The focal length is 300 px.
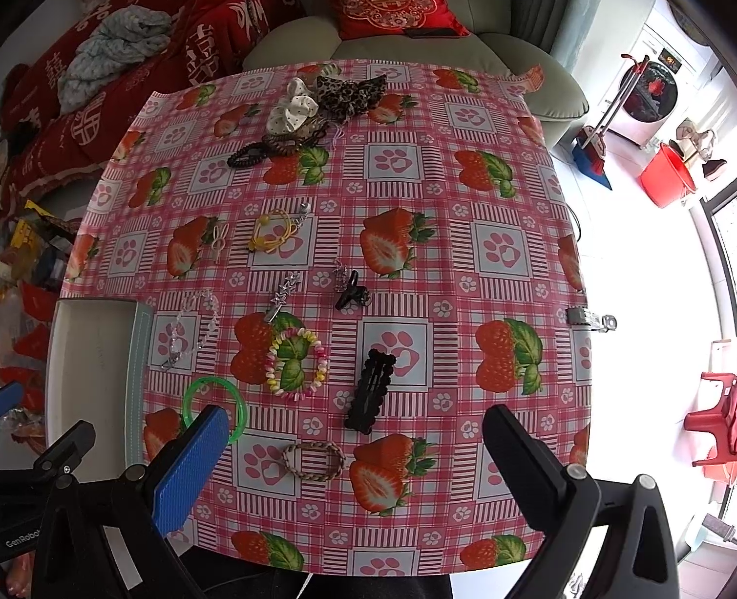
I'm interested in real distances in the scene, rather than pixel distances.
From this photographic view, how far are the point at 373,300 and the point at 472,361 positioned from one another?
4.69 inches

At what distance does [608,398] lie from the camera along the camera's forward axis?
82.5cm

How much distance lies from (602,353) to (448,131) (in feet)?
3.311

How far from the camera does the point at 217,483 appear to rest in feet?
0.823

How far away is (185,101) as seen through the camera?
0.435 metres

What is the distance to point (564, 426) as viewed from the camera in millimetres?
266

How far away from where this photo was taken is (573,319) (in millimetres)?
303

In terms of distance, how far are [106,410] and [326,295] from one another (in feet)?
1.098

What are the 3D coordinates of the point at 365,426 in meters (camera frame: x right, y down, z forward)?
(-0.003, 0.119, 0.265)

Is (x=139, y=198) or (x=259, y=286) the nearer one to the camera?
(x=259, y=286)

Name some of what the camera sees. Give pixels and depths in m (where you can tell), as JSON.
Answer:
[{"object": "red bucket", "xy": [665, 175]}, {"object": "pastel bead bracelet", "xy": [297, 363]}, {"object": "braided bracelet", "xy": [314, 461]}, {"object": "clear bead chain", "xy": [194, 327]}, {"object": "green bangle", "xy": [240, 405]}, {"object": "black hair clip", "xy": [371, 390], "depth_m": 0.275}]

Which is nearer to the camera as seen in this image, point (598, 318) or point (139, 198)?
point (598, 318)

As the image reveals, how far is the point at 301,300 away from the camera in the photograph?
309 millimetres

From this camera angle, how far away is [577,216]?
103.5 cm

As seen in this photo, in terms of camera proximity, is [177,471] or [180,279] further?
[180,279]

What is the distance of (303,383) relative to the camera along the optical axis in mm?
284

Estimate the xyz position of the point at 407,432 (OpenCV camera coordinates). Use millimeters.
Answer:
(38, 128, 270)

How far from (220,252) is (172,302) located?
0.086 meters
